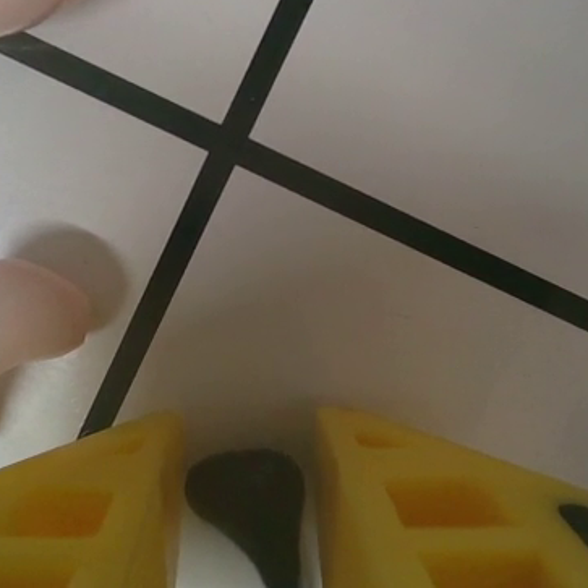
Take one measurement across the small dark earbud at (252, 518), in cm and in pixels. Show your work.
Actual span ≈ 1.5 cm
Endpoints: (200, 518), (302, 518)
Span in pixels = 302 - 200 = 102 px
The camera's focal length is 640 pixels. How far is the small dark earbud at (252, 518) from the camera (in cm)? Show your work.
Distance = focal length × actual span / span in pixels = 640 × 1.5 / 102 = 9.4 cm
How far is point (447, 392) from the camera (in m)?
0.092
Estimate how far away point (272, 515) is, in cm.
8.9
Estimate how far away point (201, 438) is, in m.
0.095
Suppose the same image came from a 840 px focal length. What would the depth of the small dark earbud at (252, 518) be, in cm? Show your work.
Distance = focal length × actual span / span in pixels = 840 × 1.5 / 102 = 12.4 cm
